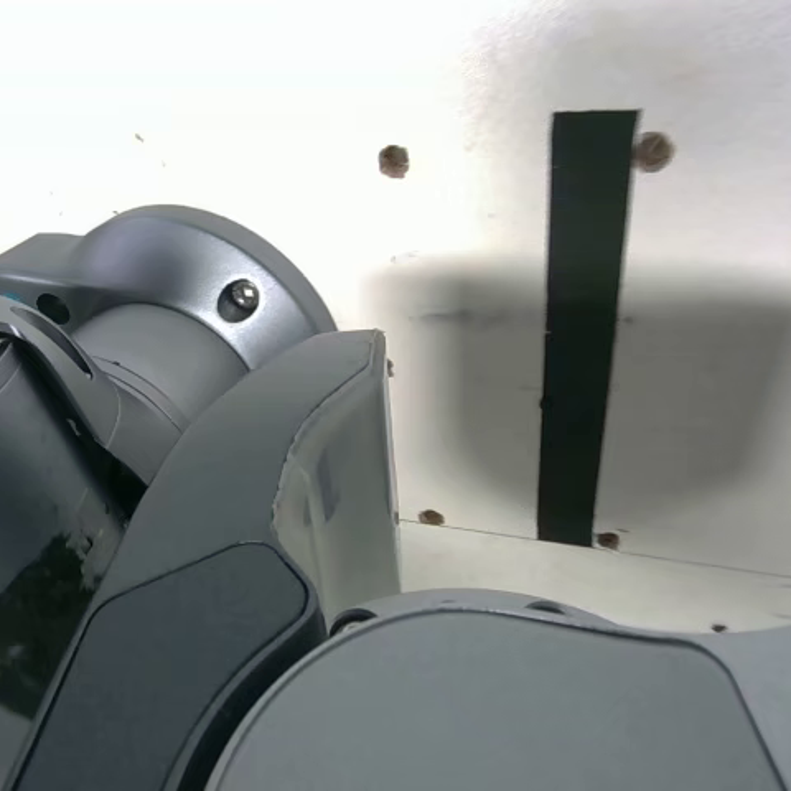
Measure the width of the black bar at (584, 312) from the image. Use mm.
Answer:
20
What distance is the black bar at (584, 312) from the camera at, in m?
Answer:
0.182
